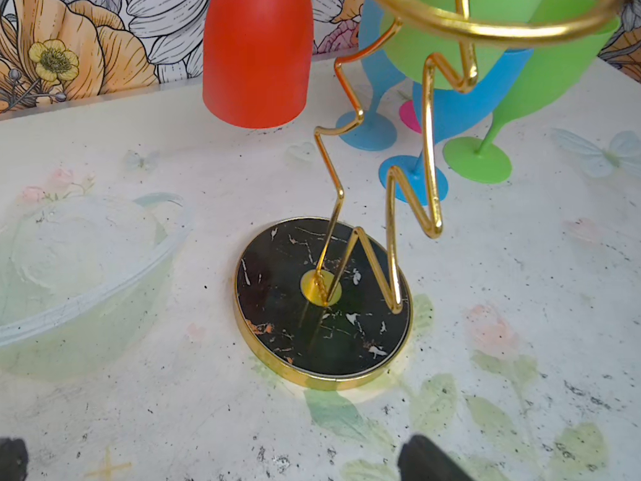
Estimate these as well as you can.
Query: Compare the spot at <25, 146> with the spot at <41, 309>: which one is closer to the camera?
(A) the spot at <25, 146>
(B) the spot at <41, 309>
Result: (B)
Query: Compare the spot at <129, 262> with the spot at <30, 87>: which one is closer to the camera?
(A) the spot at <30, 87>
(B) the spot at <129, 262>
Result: (B)
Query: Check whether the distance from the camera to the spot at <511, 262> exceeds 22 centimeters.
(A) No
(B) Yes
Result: (B)
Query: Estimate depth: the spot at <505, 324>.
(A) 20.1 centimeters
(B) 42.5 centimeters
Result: (B)
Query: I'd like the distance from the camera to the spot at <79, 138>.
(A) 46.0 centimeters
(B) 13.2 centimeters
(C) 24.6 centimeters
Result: (A)
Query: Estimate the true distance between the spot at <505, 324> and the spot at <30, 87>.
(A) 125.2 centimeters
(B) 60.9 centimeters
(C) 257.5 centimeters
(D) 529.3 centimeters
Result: (B)
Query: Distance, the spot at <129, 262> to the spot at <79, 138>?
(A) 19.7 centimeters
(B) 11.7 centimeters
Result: (A)
